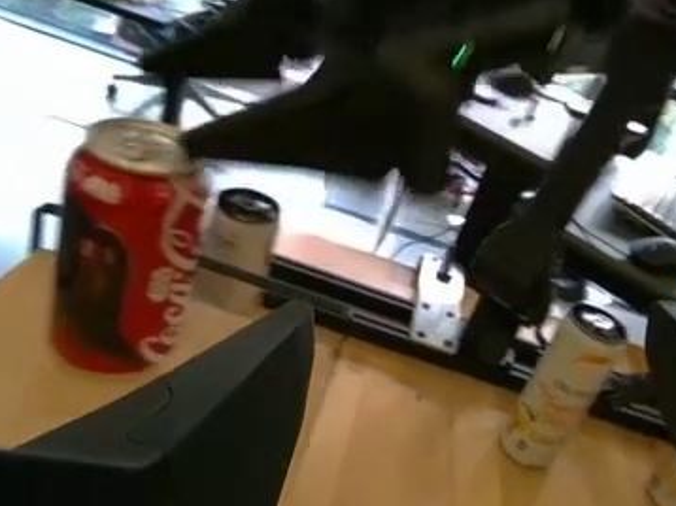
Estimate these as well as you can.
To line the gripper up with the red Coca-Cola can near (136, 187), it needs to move 13.2cm left.
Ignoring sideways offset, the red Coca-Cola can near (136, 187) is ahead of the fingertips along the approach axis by 15.2cm.
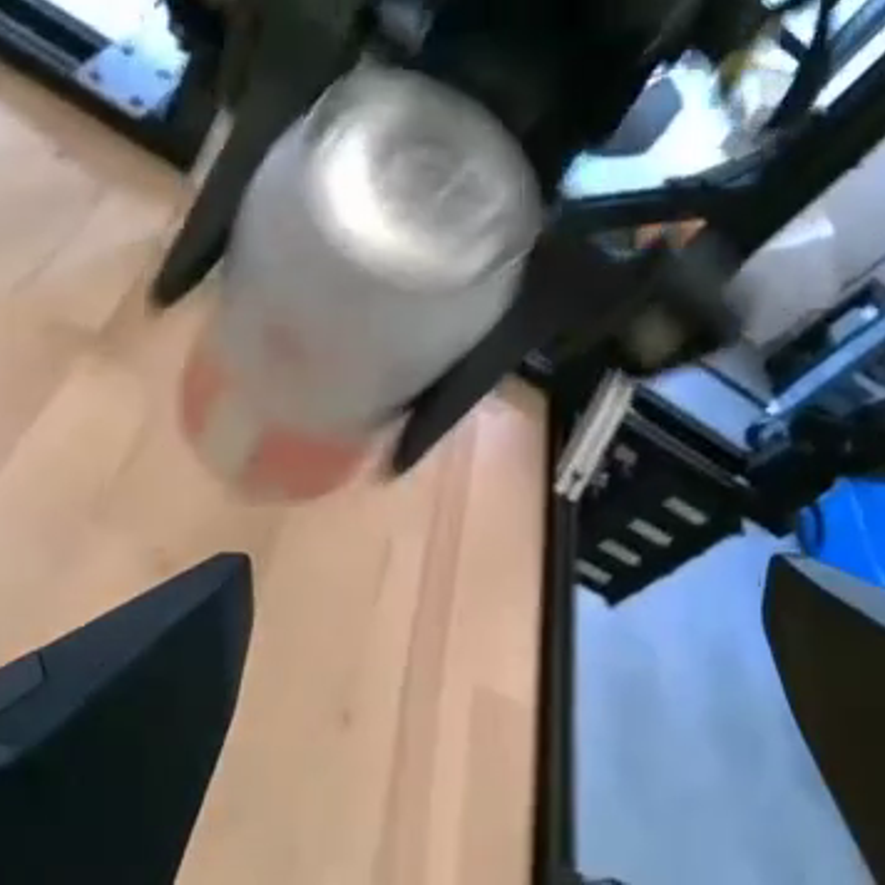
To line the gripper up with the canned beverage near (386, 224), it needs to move 1.9cm left.
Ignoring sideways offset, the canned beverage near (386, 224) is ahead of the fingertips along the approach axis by 7.2cm.
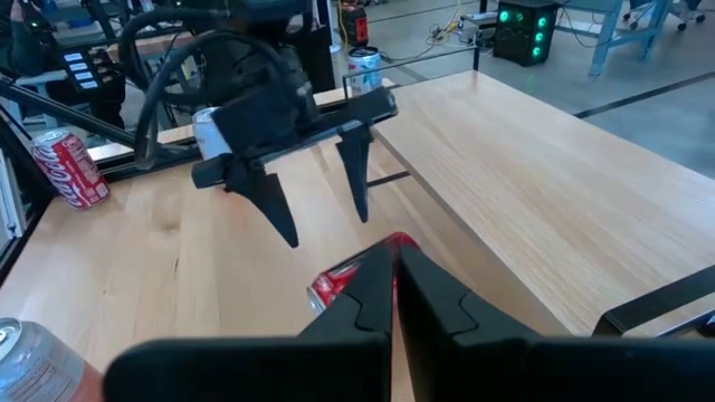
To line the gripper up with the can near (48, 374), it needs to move 24.5cm left.
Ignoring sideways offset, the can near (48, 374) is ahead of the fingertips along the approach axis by 11.4cm.
